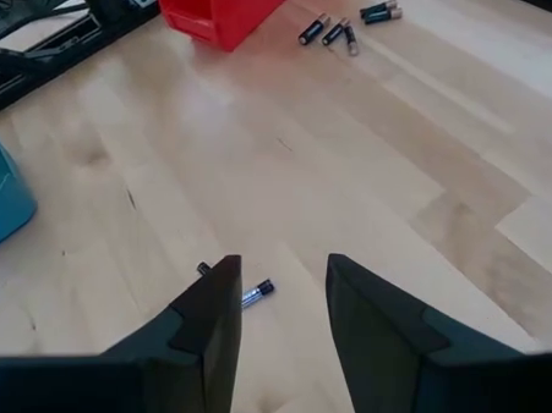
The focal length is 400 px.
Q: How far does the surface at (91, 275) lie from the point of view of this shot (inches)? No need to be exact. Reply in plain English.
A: Close to 15 inches.
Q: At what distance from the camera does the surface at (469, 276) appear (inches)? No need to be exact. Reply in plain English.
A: The camera is 12 inches from the surface at (469, 276).
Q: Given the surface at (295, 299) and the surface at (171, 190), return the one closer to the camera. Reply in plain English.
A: That's the surface at (295, 299).
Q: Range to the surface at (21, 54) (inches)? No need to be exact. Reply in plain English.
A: Approximately 21 inches.
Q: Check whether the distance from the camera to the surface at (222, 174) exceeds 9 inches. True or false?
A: true
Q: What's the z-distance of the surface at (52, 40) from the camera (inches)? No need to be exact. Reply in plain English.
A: Roughly 23 inches from the viewpoint.
